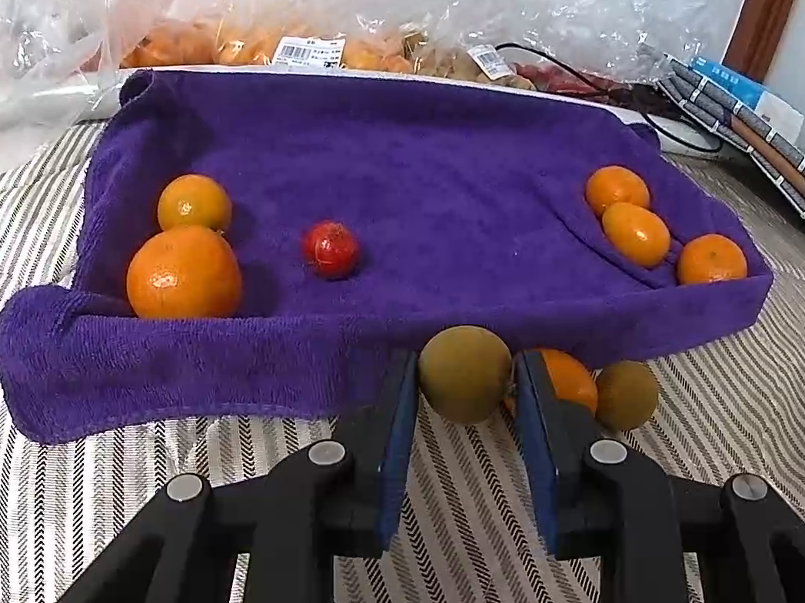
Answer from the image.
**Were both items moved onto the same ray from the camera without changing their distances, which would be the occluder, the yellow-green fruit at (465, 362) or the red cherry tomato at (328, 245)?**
the yellow-green fruit

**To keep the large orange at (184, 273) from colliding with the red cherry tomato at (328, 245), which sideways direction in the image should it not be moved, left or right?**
right

